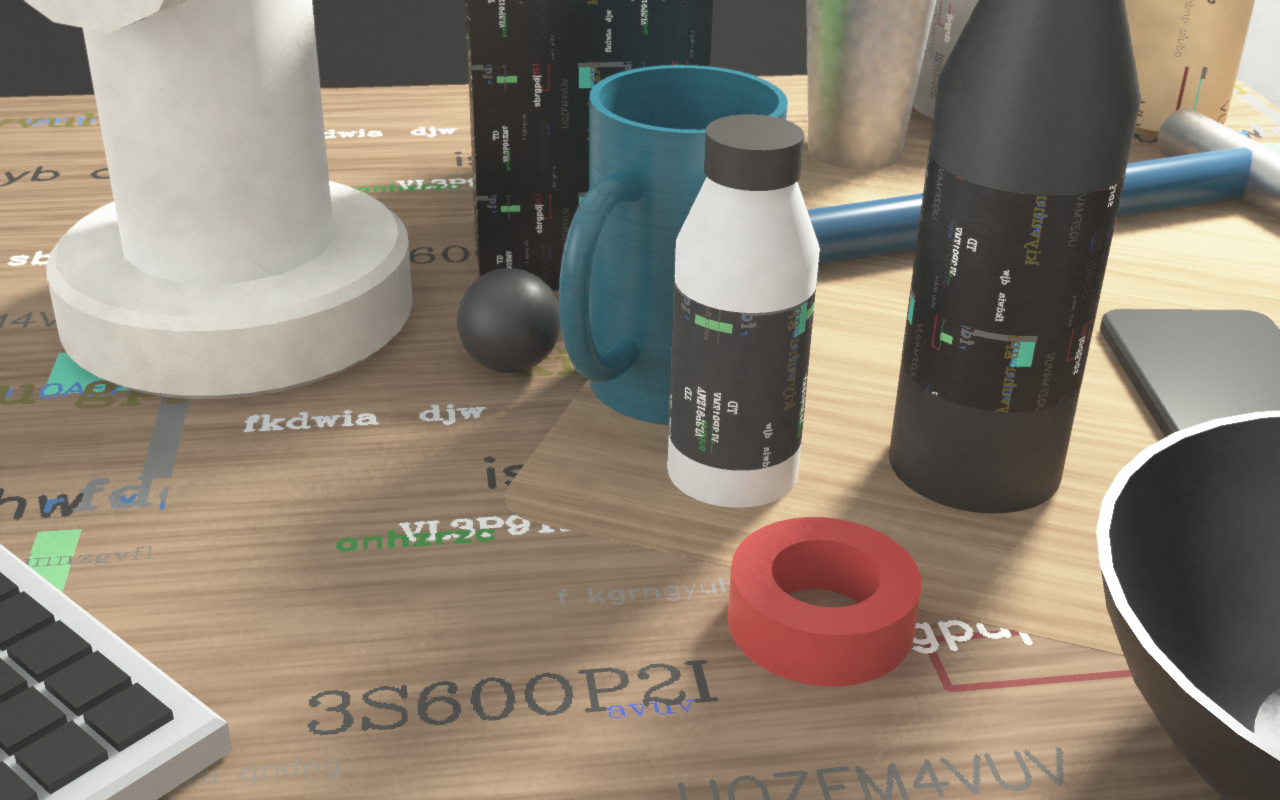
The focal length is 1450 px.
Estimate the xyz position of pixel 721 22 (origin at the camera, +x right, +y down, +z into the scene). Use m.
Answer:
(0.059, -0.275, 1.057)

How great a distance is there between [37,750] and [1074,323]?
0.321 metres

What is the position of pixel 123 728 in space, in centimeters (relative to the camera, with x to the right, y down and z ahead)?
(-13.2, 8.4, 36.9)

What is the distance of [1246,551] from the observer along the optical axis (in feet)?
1.404

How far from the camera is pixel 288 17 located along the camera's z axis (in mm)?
512

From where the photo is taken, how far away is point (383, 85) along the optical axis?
1045mm

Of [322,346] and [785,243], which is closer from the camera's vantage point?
[785,243]

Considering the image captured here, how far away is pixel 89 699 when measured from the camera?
1.239ft

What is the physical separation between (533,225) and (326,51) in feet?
1.617

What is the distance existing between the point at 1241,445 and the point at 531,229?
0.296 meters

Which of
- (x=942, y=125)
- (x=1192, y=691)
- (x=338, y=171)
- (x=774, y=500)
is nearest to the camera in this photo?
(x=1192, y=691)

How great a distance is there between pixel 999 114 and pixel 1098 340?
20.0cm

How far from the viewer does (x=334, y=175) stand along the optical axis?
72.2 cm

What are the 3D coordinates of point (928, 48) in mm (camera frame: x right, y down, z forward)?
(156, -190, 781)

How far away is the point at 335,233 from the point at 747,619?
260 mm

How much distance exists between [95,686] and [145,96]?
22.1 centimetres

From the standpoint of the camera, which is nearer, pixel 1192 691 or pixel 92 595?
pixel 1192 691

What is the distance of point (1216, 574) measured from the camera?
423 mm

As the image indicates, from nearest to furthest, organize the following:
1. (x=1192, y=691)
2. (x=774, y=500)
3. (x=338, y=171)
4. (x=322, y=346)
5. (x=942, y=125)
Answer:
1. (x=1192, y=691)
2. (x=942, y=125)
3. (x=774, y=500)
4. (x=322, y=346)
5. (x=338, y=171)

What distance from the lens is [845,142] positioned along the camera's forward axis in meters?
0.735

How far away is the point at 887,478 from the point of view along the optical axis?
0.503 m

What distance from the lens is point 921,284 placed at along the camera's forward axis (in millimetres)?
466
